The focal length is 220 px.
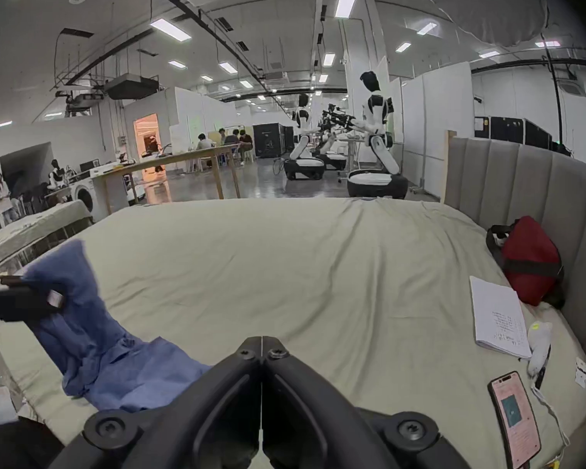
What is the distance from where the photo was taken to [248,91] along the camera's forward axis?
705.2cm

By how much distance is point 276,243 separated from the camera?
637 mm

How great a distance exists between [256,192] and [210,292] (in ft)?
10.160

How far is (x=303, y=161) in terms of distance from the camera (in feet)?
12.291

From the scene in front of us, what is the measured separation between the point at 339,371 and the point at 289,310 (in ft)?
0.492

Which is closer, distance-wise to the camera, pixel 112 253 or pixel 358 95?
pixel 112 253

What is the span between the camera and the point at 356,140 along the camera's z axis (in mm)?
3485

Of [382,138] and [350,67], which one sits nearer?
[382,138]

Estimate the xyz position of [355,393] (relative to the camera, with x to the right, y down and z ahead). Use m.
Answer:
(0.089, 0.204, 0.232)

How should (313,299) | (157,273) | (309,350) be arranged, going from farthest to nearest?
(157,273) → (313,299) → (309,350)

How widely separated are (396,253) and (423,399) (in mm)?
399

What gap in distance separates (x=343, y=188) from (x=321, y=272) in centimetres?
300.4

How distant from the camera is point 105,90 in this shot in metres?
3.899

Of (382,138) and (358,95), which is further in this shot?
(358,95)

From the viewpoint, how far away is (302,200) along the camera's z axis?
1.063 meters

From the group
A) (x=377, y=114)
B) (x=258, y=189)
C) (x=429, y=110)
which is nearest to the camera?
(x=377, y=114)

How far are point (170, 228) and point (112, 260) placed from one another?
28.3 centimetres

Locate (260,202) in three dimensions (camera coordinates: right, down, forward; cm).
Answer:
(-16.0, -15.9, 107.1)

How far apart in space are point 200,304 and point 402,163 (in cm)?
416.1

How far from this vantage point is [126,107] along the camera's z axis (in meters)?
5.479

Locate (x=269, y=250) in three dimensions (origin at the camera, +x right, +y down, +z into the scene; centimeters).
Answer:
(-6.3, 4.5, 59.6)

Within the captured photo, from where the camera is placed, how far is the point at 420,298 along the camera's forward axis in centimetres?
39.0

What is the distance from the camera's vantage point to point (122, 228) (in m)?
0.851
